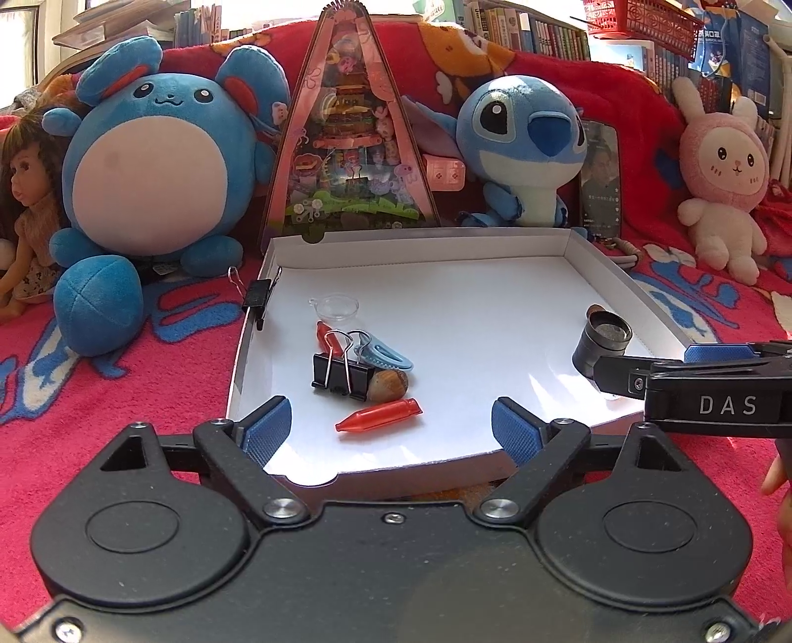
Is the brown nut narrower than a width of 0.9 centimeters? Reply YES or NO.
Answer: NO
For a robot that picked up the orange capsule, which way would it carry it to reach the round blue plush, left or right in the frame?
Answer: left
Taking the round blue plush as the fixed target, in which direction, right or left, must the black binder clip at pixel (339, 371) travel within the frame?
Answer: left
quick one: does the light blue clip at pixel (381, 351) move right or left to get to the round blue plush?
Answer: left
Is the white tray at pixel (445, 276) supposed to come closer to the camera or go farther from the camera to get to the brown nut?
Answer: closer
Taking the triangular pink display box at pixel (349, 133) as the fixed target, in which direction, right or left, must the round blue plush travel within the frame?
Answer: right
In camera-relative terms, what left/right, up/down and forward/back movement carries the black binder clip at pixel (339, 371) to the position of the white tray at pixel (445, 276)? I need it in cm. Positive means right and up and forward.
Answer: [7.5, 6.3, 11.7]
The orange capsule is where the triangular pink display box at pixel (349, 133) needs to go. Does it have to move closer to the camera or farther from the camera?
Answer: closer
